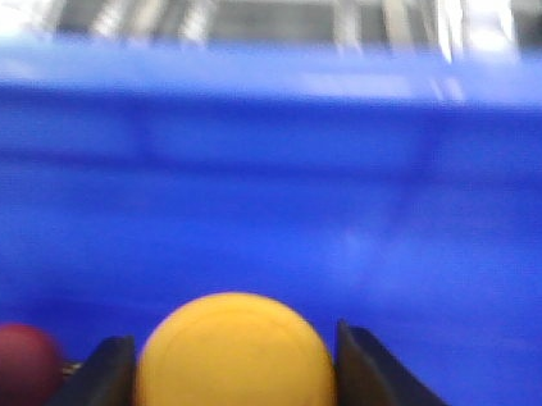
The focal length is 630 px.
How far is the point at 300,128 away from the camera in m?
0.142

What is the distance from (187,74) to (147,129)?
0.018m

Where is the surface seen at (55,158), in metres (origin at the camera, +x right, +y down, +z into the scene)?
(-0.055, -0.011, 0.158)

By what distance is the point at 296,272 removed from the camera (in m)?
0.207

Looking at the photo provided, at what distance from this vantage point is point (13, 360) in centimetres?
18.2

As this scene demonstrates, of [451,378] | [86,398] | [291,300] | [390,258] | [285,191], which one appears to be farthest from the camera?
[451,378]

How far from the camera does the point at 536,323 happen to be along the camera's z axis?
9.09 inches

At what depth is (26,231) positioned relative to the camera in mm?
194

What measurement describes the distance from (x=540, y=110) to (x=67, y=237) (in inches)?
5.47

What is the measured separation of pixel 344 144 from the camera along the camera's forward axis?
146 mm

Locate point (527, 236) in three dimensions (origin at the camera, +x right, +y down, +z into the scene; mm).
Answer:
(70, 9, 178)

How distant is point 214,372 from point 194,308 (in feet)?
0.042

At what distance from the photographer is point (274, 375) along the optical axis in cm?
10.7

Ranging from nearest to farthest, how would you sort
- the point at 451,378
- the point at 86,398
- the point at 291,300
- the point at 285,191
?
the point at 86,398, the point at 285,191, the point at 291,300, the point at 451,378

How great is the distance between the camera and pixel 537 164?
15.0 cm

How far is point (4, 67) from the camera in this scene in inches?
5.32

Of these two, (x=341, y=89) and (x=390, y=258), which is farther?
(x=390, y=258)

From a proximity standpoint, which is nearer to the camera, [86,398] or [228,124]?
[86,398]

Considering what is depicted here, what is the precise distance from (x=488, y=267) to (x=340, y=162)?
71mm

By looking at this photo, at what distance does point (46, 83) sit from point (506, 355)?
8.12 inches

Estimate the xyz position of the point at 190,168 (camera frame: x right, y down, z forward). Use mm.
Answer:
(-20, -9, 158)

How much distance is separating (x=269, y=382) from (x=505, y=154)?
79mm
